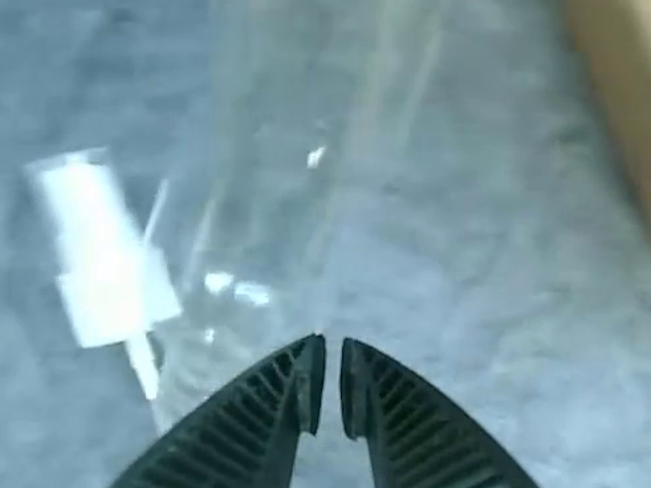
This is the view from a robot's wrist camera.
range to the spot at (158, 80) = 0.14 meters
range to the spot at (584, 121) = 0.14 meters
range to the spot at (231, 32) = 0.14 meters
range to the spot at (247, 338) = 0.15 meters
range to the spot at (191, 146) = 0.14 meters
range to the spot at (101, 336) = 0.16 meters
